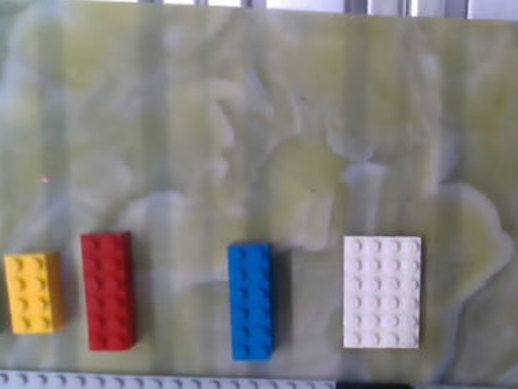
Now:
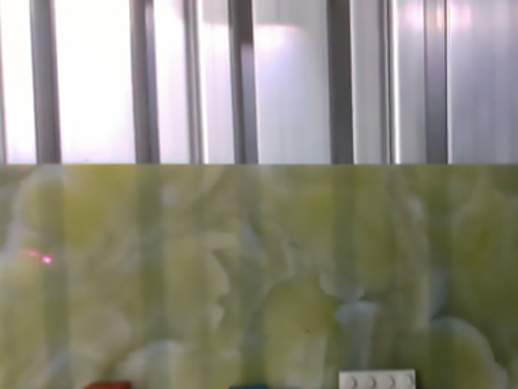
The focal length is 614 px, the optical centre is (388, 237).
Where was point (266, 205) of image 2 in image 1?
[274, 54]
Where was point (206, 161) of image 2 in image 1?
[211, 3]
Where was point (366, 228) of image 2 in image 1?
[377, 84]
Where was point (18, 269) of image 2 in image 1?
[15, 109]
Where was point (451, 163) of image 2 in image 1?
[471, 17]
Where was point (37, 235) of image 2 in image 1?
[34, 74]
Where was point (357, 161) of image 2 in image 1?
[371, 11]
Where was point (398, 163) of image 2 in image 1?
[415, 15]
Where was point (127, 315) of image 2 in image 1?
[128, 164]
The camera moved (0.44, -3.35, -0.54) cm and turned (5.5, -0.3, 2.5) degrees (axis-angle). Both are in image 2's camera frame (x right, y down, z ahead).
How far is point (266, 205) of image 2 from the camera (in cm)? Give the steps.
In image 1: (274, 54)
Lens distortion: small
With the camera's turn undone = (274, 54) rotated by (-5.5, 0.3, -2.5) degrees = (273, 122)
Shift in y = 122 - 205 = -83 px
Pixels from centre = 122 - 237 = -115 px
Depth = (focal length · move down - pixels from centre · move ahead) / shift = (614 · (-3.35) - (-115) · (-0.54)) / (-83) = (-2056.9 - 62.1) / (-83) = -2119 / (-83) = 25.5 cm
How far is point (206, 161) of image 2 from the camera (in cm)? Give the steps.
In image 1: (211, 3)
Lens distortion: small
With the camera's turn undone = (211, 3) rotated by (-5.5, 0.3, -2.5) degrees = (211, 76)
Shift in y = 76 - 161 = -85 px
Pixels from centre = 76 - 237 = -161 px
Depth = (focal length · move down - pixels from centre · move ahead) / shift = (614 · (-3.35) - (-161) · (-0.54)) / (-85) = (-2056.9 - 86.94) / (-85) = -2143.84 / (-85) = 25.2 cm
